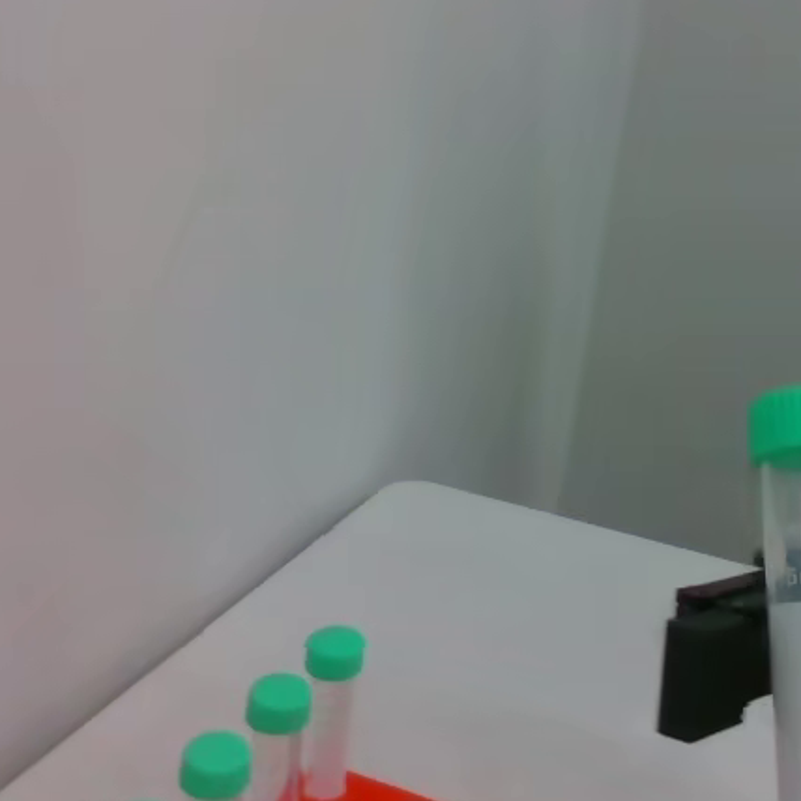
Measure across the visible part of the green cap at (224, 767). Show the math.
Actual size ≈ 2.3 cm
Opposite edges: (182, 767), (249, 767)
Size in pixels = 249 - 182 = 67 px
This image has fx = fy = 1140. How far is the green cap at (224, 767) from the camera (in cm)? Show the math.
Depth = focal length × actual size / size in pixels = 1140 × 2.3 / 67 = 39.1 cm
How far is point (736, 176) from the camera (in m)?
1.130
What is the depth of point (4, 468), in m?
0.488
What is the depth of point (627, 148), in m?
1.153
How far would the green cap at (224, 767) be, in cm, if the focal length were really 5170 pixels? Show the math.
Depth = focal length × actual size / size in pixels = 5170 × 2.3 / 67 = 177.5 cm
